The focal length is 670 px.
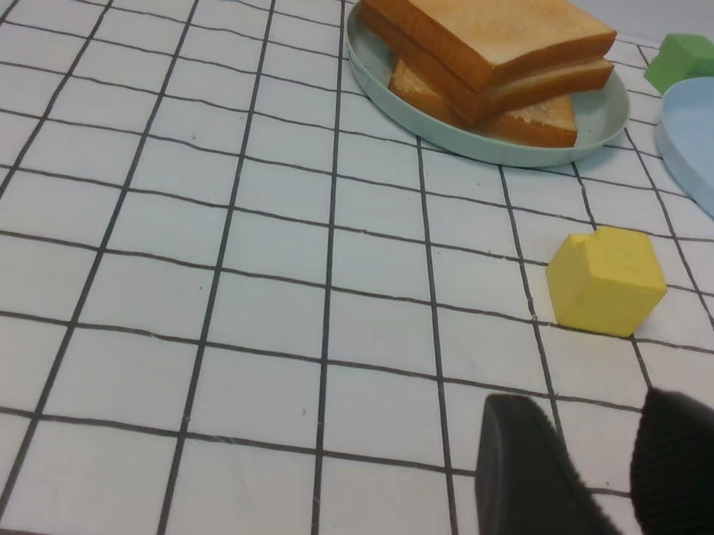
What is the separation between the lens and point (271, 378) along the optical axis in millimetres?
249

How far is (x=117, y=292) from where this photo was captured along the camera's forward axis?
258 millimetres

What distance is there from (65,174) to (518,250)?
0.216 m

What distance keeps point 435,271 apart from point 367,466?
0.107m

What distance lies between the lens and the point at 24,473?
0.665ft

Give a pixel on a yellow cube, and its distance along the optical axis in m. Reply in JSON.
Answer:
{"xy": [606, 281], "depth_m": 0.286}

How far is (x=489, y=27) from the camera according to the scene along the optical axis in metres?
0.377

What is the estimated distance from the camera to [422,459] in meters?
0.242

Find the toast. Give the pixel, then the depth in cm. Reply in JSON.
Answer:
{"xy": [495, 44], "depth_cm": 36.4}

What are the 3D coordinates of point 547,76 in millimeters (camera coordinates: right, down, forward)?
(109, -110, 394)

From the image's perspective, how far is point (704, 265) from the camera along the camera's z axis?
365 mm

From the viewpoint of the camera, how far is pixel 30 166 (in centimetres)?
29.3

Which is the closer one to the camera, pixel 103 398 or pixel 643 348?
pixel 103 398

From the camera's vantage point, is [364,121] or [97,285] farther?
[364,121]

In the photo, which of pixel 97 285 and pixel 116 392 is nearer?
pixel 116 392

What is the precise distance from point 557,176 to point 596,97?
9.0cm

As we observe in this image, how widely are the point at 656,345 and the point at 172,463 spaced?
0.221 meters

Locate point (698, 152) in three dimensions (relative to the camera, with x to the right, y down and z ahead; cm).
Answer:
(22.1, -7.4, 44.8)

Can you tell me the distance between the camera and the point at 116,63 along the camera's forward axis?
0.363 metres
